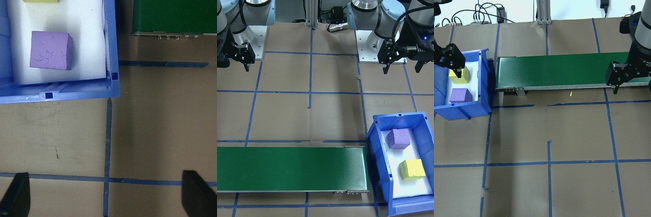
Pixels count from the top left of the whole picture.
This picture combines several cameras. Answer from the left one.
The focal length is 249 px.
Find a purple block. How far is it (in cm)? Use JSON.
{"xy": [51, 49], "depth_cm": 39.2}
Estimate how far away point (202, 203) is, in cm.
11.6
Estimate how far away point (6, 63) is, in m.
0.432
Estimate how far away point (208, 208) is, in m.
0.111
